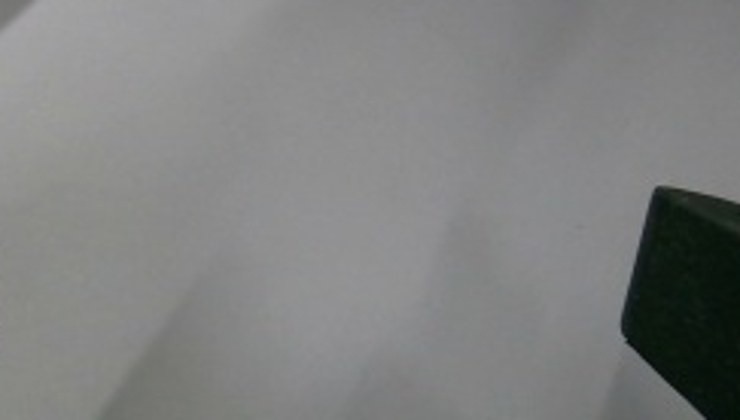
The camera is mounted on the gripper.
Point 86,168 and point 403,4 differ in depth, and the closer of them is point 86,168.
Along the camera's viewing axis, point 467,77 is 17.4 cm out.
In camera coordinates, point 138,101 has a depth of 16.2 cm.
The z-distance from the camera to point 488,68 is 17.6 cm.
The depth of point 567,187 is 15.8 cm.
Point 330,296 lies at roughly 13.8 cm from the camera.
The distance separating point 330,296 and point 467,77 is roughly 7.1 cm.
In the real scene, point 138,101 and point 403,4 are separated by 7.8 cm, point to point.
